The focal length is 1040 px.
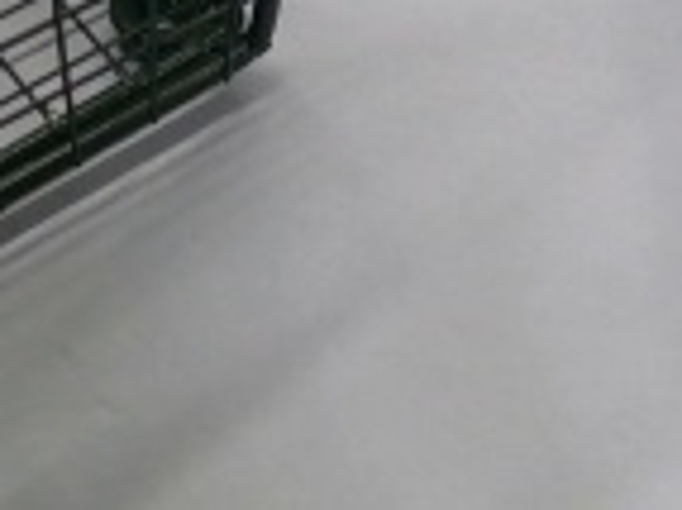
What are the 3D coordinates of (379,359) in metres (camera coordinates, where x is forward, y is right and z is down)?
(0.144, 0.005, 0.015)

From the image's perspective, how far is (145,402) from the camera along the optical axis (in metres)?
0.14

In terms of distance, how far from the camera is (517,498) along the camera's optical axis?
5.46 inches

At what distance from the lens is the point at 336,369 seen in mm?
142

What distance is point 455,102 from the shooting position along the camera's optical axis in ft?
0.55

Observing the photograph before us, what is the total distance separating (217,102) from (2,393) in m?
0.06

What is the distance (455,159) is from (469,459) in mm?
48

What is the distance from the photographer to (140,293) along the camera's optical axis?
0.14 metres

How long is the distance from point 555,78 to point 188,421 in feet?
0.27

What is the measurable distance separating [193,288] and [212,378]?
0.01 metres

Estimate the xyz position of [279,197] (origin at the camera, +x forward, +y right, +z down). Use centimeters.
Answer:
(15.3, -0.9, -0.8)

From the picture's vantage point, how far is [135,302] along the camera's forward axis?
0.14 metres

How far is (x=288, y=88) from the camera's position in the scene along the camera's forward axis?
0.16 m

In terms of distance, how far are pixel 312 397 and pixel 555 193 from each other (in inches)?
2.04

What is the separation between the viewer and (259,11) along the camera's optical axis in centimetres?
15.3

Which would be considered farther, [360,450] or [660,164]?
[660,164]

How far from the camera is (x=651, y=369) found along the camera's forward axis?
15.2cm

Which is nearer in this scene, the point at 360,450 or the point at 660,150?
the point at 360,450

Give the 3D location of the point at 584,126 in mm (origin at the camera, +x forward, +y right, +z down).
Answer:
(169, 38, -20)

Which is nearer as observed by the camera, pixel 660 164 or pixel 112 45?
pixel 112 45
